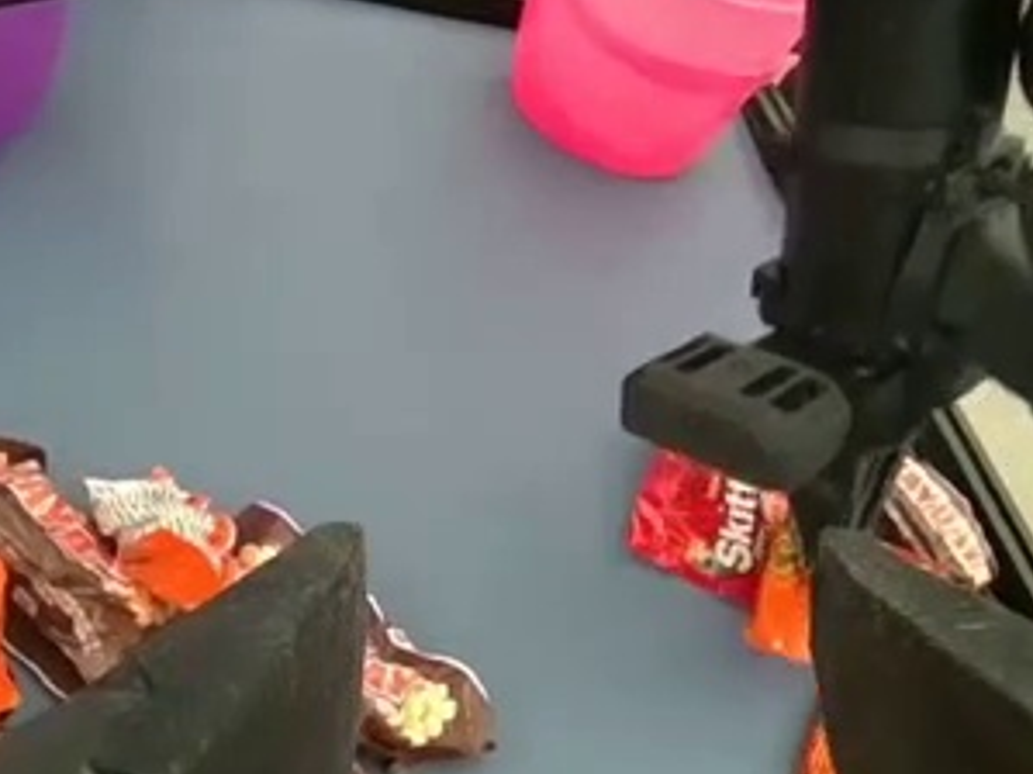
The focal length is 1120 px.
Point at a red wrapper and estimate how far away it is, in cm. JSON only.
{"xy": [703, 520], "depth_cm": 41.3}
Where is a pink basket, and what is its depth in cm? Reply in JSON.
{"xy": [665, 5], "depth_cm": 46.4}
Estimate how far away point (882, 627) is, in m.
0.088
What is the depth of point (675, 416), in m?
0.300
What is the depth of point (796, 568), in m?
0.408
